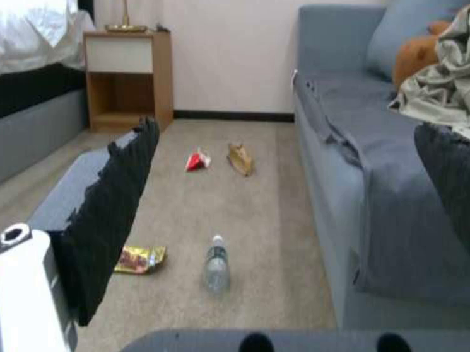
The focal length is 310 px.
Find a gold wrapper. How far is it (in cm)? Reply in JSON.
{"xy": [137, 260], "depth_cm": 85.6}
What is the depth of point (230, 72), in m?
2.056
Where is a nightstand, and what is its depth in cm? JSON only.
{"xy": [128, 65], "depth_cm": 171.8}
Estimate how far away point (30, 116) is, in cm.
137.3
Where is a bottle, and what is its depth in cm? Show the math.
Location: (216, 276)
Endpoints: (216, 235), (216, 293)
Apparent size = 293 - 235 = 58 px
Real size ~ 15.3 cm
Depth = focal length * real size / apparent size = 310 * 15.3 / 58 = 81.8 cm
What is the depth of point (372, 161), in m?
0.576
